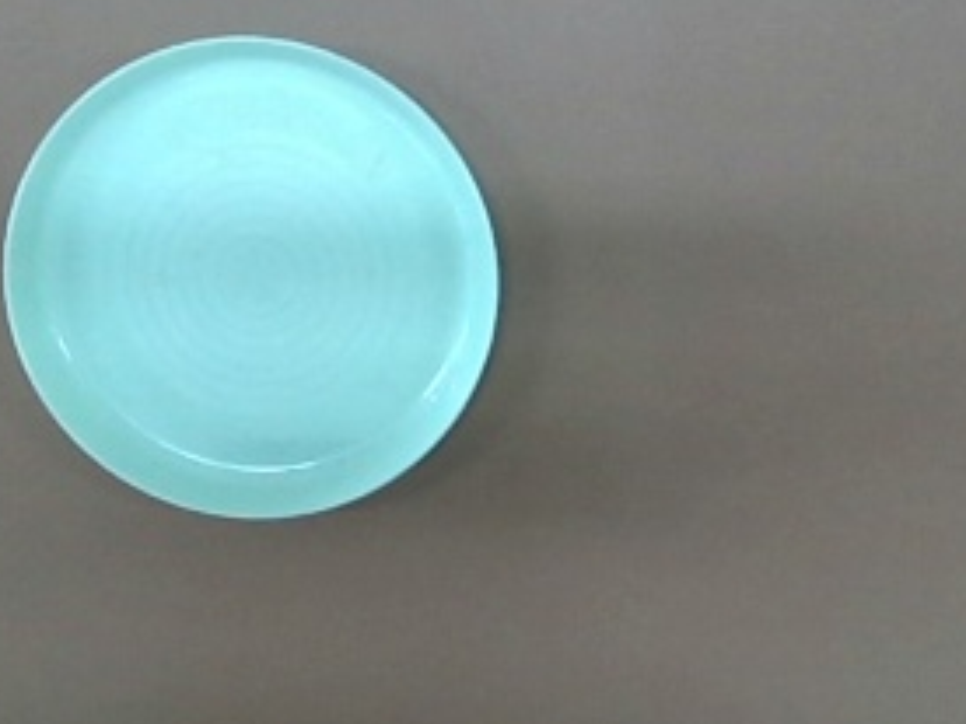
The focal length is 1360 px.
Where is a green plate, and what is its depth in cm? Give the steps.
Pixel: (253, 253)
Edge pixels: (5, 278), (495, 278)
Size in pixels = 495 - 5 = 490 px
Physical size ≈ 18.5 cm
Distance = focal length × physical size / size in pixels = 1360 × 18.5 / 490 = 51.3 cm
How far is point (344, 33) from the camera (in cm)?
50.5
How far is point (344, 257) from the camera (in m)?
0.522
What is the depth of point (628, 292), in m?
0.526
